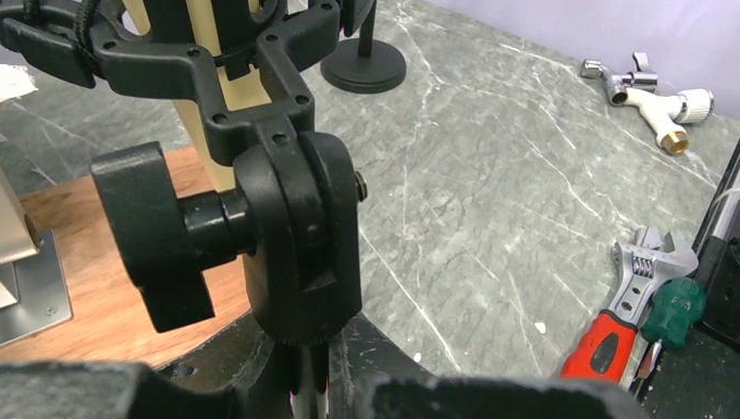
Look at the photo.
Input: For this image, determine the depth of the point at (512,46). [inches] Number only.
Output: 27.1
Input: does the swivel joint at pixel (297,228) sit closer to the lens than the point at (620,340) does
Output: Yep
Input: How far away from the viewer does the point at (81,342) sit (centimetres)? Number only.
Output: 32.2
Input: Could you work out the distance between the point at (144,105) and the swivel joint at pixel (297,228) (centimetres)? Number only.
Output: 54.5
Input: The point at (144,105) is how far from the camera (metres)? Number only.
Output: 0.533
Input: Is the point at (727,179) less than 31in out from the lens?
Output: Yep
